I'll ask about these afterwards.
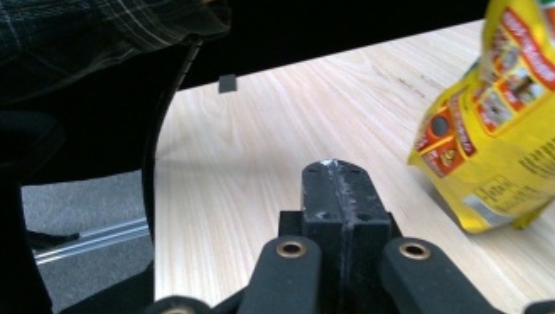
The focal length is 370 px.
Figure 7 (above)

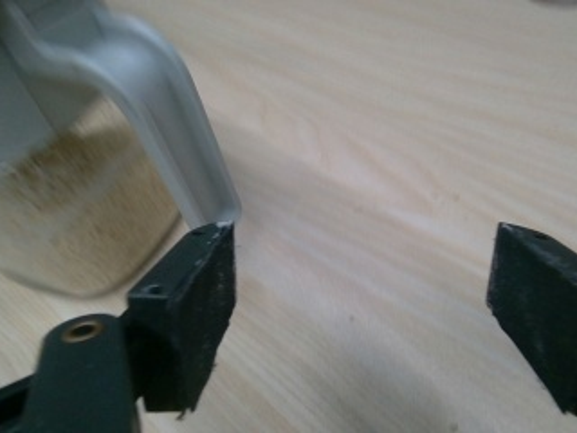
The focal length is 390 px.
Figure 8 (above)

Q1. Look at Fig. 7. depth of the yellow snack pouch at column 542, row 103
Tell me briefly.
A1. Close to 146 millimeters.

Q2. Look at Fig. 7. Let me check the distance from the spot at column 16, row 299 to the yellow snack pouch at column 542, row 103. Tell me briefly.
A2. Approximately 491 millimeters.

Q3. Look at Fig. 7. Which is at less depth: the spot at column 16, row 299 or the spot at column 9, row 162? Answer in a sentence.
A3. That's the spot at column 9, row 162.

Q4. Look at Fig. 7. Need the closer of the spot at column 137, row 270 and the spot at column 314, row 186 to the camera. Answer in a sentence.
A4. It's the spot at column 314, row 186.

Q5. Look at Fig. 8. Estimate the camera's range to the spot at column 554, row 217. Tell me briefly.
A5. Depth: 162 millimeters.

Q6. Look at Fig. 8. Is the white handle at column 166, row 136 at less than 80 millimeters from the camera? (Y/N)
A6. N.

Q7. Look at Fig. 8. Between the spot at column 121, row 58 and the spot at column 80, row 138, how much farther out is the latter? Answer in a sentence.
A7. The spot at column 80, row 138 is 27 millimeters farther back.

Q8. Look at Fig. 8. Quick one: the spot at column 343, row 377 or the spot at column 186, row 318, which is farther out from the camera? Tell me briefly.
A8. Farther: the spot at column 343, row 377

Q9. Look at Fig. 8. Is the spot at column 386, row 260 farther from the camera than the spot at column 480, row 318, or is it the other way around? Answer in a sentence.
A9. The spot at column 386, row 260 is further.

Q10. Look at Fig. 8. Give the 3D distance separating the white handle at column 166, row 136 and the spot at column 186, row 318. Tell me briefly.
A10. About 55 millimeters, straight-line.

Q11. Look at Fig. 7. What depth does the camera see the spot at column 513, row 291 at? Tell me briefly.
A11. 183 millimeters, roughly.

